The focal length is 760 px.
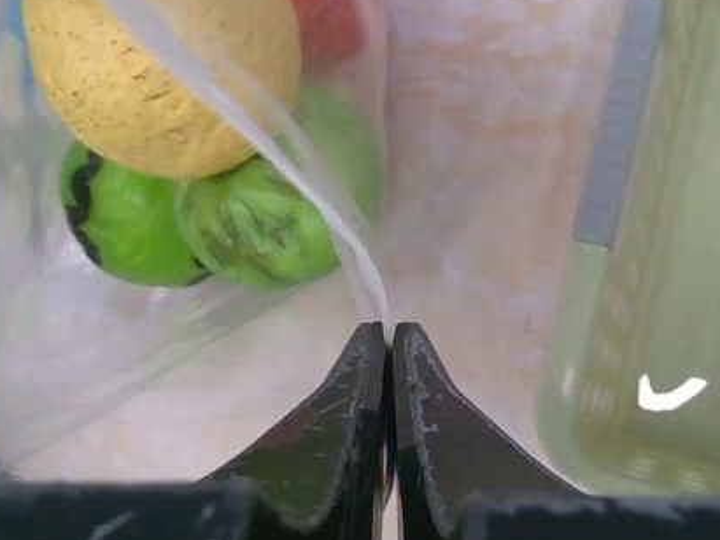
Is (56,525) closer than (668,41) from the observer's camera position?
Yes

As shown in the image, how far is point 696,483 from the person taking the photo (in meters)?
0.24

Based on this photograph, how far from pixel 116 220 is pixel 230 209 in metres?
0.06

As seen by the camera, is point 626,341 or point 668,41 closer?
point 668,41

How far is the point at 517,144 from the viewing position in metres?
0.31

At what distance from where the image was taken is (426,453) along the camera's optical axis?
3.34 inches

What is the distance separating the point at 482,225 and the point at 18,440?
0.822 ft

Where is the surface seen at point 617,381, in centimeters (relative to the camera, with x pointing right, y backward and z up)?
(9.1, -26.4, -3.9)

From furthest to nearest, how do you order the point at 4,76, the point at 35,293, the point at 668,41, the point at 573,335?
1. the point at 4,76
2. the point at 35,293
3. the point at 668,41
4. the point at 573,335

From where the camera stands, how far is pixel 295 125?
9.66 inches

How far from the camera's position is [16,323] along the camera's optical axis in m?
0.40

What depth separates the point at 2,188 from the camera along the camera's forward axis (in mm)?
425

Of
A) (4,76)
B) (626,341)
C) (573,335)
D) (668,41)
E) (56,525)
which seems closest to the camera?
(56,525)

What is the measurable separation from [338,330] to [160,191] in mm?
101

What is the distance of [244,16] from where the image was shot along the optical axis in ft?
0.69

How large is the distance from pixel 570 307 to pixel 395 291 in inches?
4.79

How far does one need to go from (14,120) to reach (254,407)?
22.5 centimetres

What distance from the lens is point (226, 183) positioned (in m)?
0.24

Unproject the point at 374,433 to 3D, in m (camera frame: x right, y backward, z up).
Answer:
(0.002, -0.091, -0.019)

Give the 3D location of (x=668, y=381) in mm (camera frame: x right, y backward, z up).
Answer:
(113, -271, -41)

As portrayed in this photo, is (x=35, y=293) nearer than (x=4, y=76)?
Yes

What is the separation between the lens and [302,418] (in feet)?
0.32

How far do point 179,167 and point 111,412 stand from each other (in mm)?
187
